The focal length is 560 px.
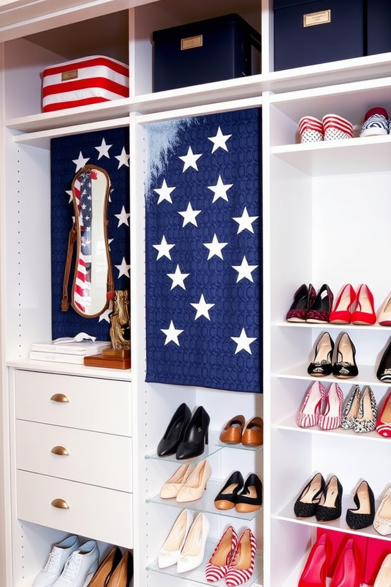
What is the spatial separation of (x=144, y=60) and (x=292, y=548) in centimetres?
190

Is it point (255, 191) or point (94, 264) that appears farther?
point (94, 264)

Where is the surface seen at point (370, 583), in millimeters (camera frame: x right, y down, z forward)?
(675, 1121, 2066)

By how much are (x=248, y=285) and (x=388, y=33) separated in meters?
0.87

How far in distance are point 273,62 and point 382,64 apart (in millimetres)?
372

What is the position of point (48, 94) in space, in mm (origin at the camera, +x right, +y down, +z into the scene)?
(-562, -761, 2293)

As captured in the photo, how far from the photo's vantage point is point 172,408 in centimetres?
226

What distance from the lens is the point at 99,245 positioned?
2327 millimetres

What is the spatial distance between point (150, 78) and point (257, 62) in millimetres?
399

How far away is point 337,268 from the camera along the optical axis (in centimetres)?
226

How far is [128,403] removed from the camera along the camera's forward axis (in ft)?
6.76

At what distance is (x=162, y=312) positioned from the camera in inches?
83.1

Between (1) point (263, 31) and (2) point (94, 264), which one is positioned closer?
(1) point (263, 31)

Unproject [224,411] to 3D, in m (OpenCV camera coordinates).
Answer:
(0.12, 0.51, 2.38)

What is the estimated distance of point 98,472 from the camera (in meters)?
2.11

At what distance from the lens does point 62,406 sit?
2.20 meters

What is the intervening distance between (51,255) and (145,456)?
99 centimetres

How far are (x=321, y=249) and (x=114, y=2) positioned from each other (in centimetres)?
117

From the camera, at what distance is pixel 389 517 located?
193cm

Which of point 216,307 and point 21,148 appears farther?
point 21,148

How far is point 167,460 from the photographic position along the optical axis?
2.12 m
